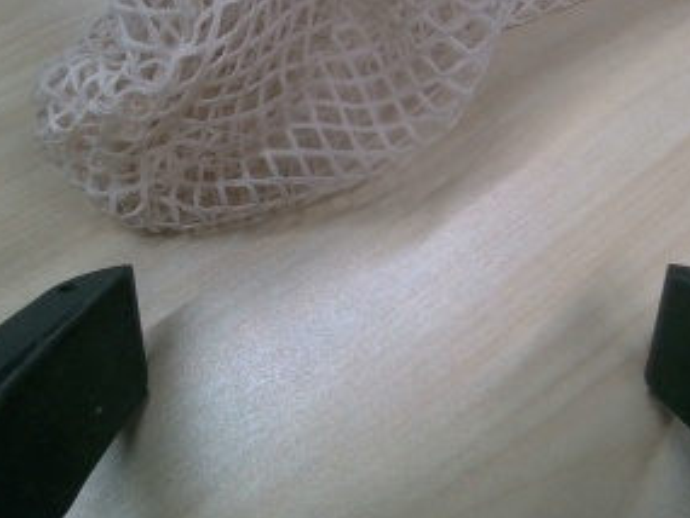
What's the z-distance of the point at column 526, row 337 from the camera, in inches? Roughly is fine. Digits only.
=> 4
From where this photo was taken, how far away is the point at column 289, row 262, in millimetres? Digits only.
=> 111
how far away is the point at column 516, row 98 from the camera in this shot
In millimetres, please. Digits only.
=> 130
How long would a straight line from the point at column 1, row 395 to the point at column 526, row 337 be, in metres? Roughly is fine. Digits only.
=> 0.09
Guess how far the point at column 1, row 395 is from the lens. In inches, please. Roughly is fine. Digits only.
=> 2
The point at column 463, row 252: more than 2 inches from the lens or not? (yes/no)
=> yes
